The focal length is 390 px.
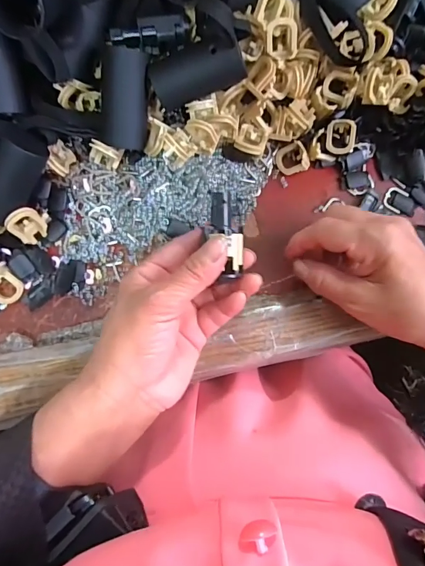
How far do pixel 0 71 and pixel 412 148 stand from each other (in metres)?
0.300

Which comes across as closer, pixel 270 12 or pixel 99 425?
pixel 99 425

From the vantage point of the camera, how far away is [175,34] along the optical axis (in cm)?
26.8

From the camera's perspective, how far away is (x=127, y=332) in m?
0.208

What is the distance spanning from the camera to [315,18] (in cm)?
26.9

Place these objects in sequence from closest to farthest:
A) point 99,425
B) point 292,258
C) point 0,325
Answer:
point 99,425 → point 292,258 → point 0,325

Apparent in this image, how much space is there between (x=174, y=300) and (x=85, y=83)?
7.11 inches

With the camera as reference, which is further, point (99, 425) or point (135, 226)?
point (135, 226)

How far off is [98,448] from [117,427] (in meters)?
0.014

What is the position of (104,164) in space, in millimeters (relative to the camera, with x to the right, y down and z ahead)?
(-81, -89, 301)

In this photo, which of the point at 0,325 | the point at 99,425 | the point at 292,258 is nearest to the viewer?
the point at 99,425

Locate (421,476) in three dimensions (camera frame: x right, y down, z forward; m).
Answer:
(0.191, 0.177, 0.339)

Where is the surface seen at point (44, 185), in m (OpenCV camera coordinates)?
(-0.124, -0.072, 0.299)

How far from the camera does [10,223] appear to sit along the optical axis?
0.912ft

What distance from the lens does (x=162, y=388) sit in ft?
0.727

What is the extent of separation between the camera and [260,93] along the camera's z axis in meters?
0.276

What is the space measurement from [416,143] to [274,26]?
14.0cm

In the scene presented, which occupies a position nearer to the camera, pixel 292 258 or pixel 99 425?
pixel 99 425

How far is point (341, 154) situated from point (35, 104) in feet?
0.749

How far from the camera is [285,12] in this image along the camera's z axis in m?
0.267

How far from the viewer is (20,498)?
19.5cm

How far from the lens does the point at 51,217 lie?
0.301m

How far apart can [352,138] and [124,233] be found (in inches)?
7.40
